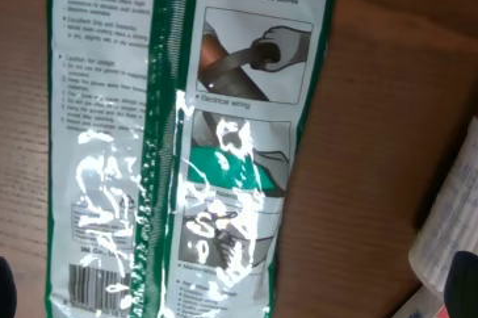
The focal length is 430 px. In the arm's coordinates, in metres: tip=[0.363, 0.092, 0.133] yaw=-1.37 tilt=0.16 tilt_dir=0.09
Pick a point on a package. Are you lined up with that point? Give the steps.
Package: pixel (181, 126)
Where the gripper would land: (220, 144)
Gap right in the picture ≈ -0.019 m
Gap up in the picture ≈ 0.008 m
Picture right, in the arm's axes = (cos(yaw), sin(yaw)) = (cos(-1.37), sin(-1.37)) = (0.199, -0.980)
Picture up, in the arm's axes = (-sin(yaw), cos(yaw)) = (0.980, 0.199)
Move = gap right * picture right + gap up * picture up = -0.019 * (0.199, -0.980) + 0.008 * (0.980, 0.199) = (0.004, 0.020) m
Goal = tip + move = (0.363, 0.092) + (0.004, 0.020) = (0.367, 0.112) m
Distance to move = sqrt(0.004^2 + 0.020^2) = 0.02040 m
Lined up (within 0.02 m)? 0.02040 >= 0.02, so no
